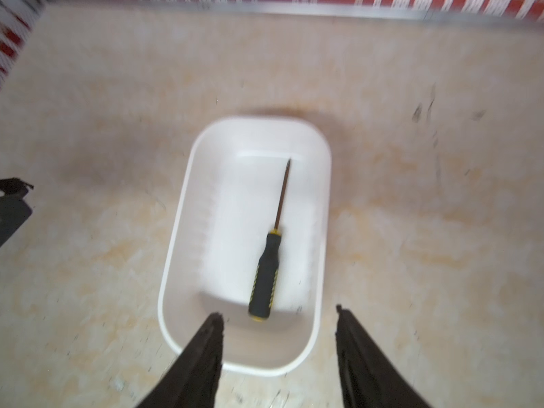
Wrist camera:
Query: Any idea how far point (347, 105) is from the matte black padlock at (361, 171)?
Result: The camera can't see the matte black padlock from here.
Query: Find the screwdriver and give the pixel.
Result: (269, 268)
Query: Any bin in view? Write 1 for yes and 0 for no.
Result: 1
